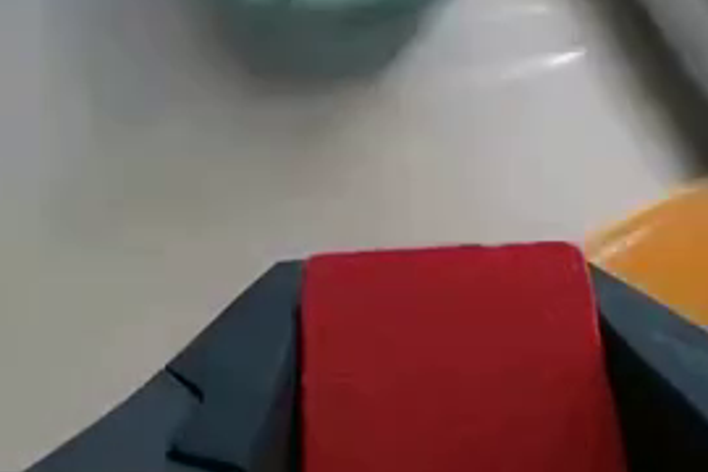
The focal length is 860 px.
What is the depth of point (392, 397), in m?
0.08
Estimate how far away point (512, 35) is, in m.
0.37
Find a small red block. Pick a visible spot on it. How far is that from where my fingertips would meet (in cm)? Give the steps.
Where the fingertips would meet: at (453, 306), depth ~ 10.9 cm
Small red block: at (452, 392), depth ~ 7.9 cm
Ahead = object depth - fingertip depth = 7.9 - 10.9 = -3.0 cm
Right of the fingertips ~ -0.3 cm
Down from the fingertips ~ 0.3 cm
Total distance = sqrt(ahead**2 + right**2 + down**2) = sqrt((-3.0)**2 + (-0.3)**2 + 0.3**2) = 3.0 cm
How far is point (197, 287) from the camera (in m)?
0.28
